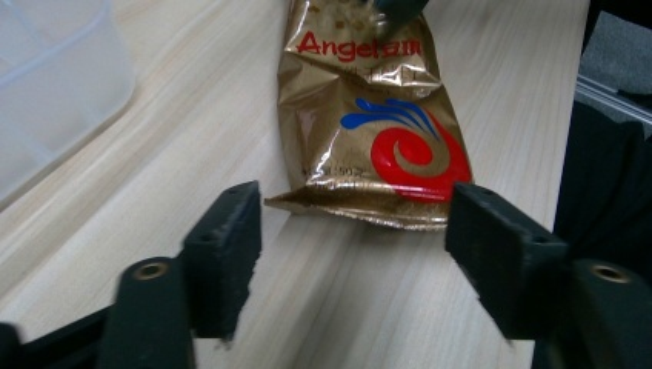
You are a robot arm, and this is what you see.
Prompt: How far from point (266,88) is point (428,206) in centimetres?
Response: 10.8 centimeters

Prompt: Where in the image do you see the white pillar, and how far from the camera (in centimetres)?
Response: No white pillar in view, so I can't say.

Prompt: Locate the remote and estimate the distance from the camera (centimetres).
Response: I don't see any remote in this image.

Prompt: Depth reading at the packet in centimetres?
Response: 14.7 centimeters

